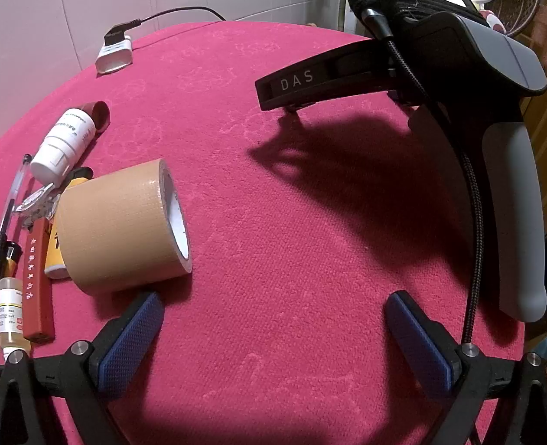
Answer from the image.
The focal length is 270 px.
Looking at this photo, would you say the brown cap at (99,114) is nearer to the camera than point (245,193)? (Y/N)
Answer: N.
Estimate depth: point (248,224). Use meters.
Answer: 0.136
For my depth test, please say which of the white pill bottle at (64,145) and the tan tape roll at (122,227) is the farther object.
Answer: white pill bottle
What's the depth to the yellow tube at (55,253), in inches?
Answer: 4.3
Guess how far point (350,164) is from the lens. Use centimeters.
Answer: 16.1
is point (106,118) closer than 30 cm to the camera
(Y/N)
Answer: Y.
